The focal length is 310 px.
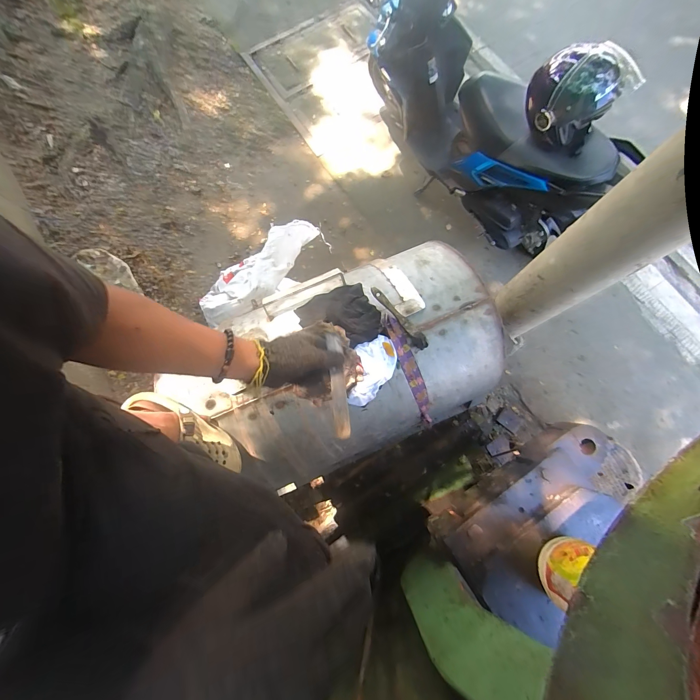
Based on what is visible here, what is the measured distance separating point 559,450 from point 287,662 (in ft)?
2.877

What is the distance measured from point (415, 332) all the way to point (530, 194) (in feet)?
4.630

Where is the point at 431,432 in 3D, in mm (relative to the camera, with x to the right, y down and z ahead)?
(440, 444, 1684)

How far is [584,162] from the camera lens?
125.6 cm

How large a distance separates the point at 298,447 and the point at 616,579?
1.847 ft

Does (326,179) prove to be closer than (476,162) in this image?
No

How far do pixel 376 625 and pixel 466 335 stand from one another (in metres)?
0.806

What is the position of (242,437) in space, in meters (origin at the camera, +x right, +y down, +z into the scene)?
(-0.234, 0.190, 0.683)

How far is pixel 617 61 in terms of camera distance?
108.4 cm

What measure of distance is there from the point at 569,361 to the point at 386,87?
2100mm

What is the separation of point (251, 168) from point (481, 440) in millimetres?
2220

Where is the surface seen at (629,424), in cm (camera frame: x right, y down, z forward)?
(155.1, 41.2, 173.6)

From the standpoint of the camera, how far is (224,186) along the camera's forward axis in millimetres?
2157

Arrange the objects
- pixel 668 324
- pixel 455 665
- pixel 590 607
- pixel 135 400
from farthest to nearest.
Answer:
pixel 668 324 > pixel 135 400 > pixel 455 665 > pixel 590 607

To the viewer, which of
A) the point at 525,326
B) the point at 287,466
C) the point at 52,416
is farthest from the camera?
the point at 525,326

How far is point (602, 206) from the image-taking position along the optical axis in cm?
67.0

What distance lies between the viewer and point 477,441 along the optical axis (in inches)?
60.36

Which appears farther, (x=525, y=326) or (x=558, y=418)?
(x=558, y=418)

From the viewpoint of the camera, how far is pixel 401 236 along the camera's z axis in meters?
2.226

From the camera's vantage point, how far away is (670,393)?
1.739 m

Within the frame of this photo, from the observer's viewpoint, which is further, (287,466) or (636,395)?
(636,395)

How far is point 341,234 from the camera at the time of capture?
90.27 inches

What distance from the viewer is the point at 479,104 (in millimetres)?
1563
